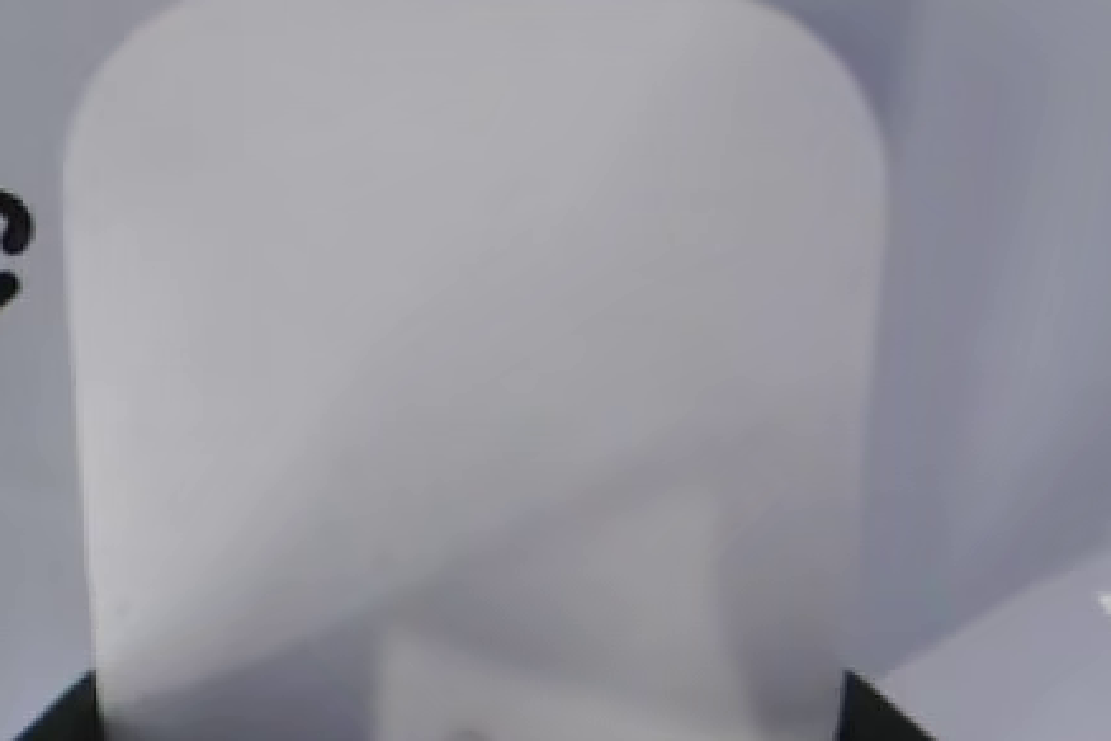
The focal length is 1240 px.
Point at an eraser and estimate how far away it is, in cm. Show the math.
Location: (470, 427)
Endpoints: (87, 562), (853, 562)
Span in the image = 853 - 87 = 766 px
Real span ≈ 5.8 cm
Distance from the camera = focal length · real span / span in the image = 1240 · 5.8 / 766 = 9.4 cm
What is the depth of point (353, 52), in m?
0.085
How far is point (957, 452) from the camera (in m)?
0.124
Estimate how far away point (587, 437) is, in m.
0.092
